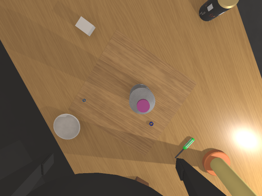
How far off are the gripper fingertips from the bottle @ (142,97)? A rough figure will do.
Approximately 31 centimeters.
